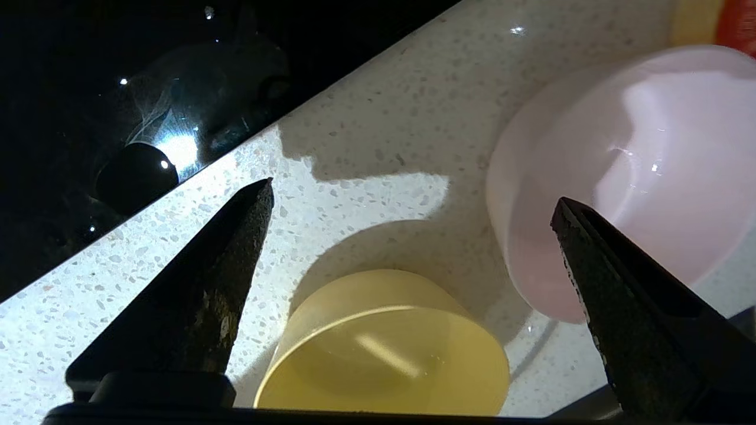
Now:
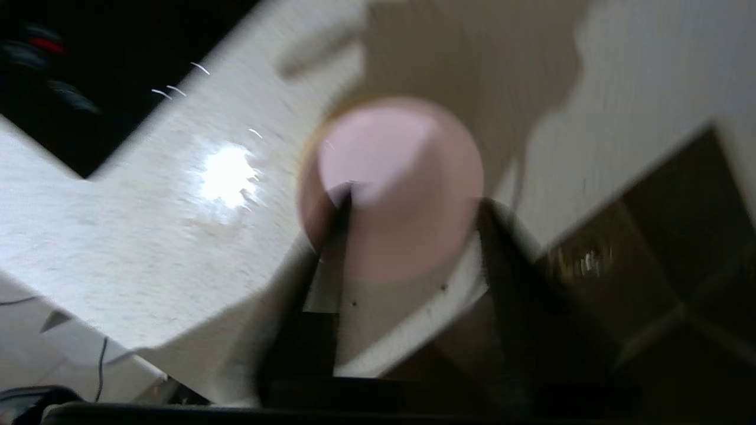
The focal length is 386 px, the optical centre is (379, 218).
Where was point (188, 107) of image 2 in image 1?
[123, 254]
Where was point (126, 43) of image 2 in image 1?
[28, 168]
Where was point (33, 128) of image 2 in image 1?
out of view
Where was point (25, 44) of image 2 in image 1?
out of view
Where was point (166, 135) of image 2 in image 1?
[85, 285]
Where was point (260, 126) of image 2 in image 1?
hidden
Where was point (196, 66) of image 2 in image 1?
[142, 205]
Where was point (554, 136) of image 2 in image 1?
hidden
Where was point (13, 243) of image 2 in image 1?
out of view
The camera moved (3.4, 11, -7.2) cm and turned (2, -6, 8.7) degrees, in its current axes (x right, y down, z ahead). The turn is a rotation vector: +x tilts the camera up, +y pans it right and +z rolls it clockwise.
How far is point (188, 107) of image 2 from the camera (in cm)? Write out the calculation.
Match in image 1: (123, 254)
Lens distortion: small
Without the rotation = (123, 254) rotated by (-2, 6, -8.7) degrees = (185, 298)
Shift in y = 298 - 107 = 191 px
Pixels from centre = 298 - 218 = 80 px
Depth = (focal length * move down - pixels from centre * move ahead) / shift = (386 * 11 - 80 * (-7.2)) / 191 = (4246 - (-576)) / 191 = 4822 / 191 = 25.2 cm
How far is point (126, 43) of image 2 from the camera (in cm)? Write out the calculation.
Match in image 1: (28, 168)
Lens distortion: small
Without the rotation = (28, 168) rotated by (-2, 6, -8.7) degrees = (94, 231)
Shift in y = 231 - 43 = 188 px
Pixels from centre = 231 - 218 = 13 px
Depth = (focal length * move down - pixels from centre * move ahead) / shift = (386 * 11 - 13 * (-7.2)) / 188 = (4246 - (-93.6)) / 188 = 4339.6 / 188 = 23.1 cm
